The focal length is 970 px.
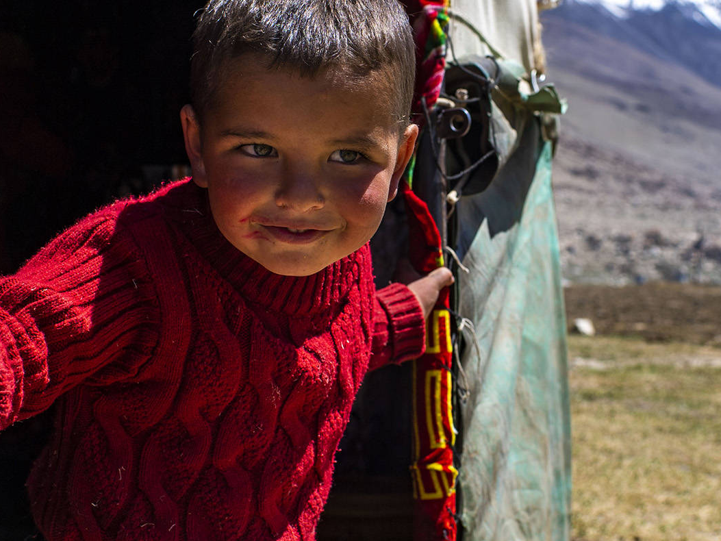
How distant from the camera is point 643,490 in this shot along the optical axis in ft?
15.9

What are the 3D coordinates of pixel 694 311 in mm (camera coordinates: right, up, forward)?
(4778, -599, 13514)

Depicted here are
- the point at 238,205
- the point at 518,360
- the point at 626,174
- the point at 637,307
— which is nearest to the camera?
the point at 238,205

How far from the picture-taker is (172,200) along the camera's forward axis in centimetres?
129

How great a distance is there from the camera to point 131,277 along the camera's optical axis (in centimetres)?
118

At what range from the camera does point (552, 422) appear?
2.32 metres

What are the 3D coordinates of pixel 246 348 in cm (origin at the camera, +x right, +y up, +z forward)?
(-14, -10, 127)

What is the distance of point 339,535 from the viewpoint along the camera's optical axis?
7.68 feet

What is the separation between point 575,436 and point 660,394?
68.9 inches

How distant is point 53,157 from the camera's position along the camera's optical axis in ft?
9.05

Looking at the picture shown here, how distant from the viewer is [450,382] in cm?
178

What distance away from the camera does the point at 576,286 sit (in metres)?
17.8

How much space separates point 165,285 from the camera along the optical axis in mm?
1208

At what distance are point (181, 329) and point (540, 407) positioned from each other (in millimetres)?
1213

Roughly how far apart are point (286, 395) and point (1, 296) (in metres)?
0.40

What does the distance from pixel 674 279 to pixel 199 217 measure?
2062cm

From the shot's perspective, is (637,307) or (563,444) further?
(637,307)

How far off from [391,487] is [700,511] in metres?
2.71

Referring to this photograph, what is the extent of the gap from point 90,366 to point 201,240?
216mm

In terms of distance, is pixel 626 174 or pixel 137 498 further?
pixel 626 174

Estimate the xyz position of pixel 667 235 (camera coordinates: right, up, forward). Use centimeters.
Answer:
(895, 100, 2756)

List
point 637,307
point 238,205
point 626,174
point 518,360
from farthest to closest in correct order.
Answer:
point 626,174 > point 637,307 > point 518,360 > point 238,205

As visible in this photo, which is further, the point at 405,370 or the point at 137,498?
the point at 405,370
